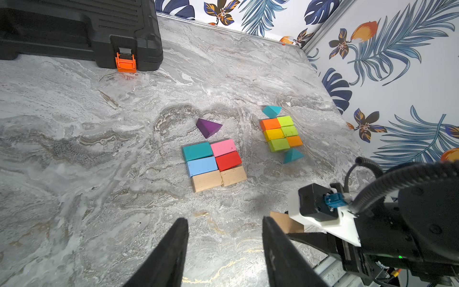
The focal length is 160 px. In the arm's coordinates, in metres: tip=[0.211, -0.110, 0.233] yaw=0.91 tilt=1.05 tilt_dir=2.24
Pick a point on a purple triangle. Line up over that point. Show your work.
Purple triangle: at (209, 127)
Spot straight below the gripper: (174, 233)
Gap right in the picture ≈ 0.045 m
Gap up in the picture ≈ 0.202 m
Picture right, in the arm's axes = (cos(yaw), sin(yaw)) = (cos(0.91), sin(0.91)) = (0.614, 0.790)
Picture up, in the arm's axes = (-sin(yaw), cos(yaw)) = (-0.790, 0.614)
Move = gap right × picture right + gap up × picture up = 0.045 × (0.614, 0.790) + 0.202 × (-0.790, 0.614) = (-0.132, 0.160) m
Goal = tip + move = (0.211, -0.110) + (-0.132, 0.160) = (0.079, 0.050) m
Length of the move = √((-0.132)² + 0.160²) = 0.207 m
Already lined up (within 0.02 m)? 0.207 ≥ 0.02, so no
